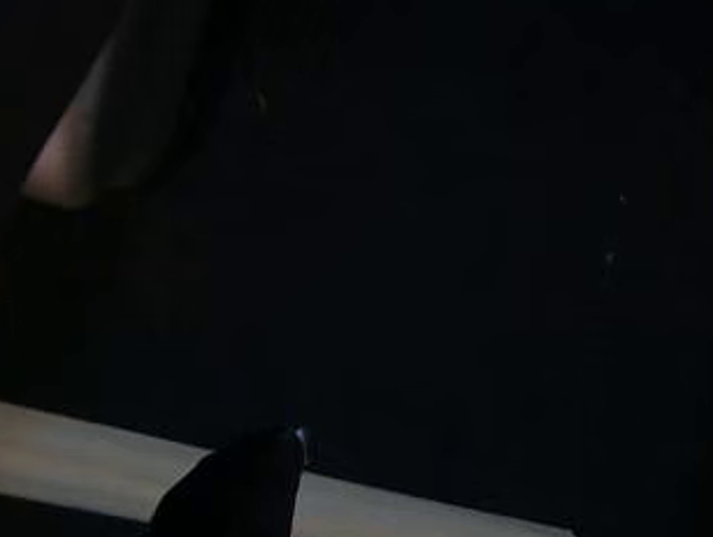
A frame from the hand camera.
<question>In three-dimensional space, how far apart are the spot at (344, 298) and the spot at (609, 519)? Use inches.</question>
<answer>Roughly 6.1 inches</answer>
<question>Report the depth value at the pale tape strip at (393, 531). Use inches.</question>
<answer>Roughly 15.7 inches</answer>
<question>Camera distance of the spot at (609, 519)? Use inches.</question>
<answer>Roughly 15.7 inches</answer>
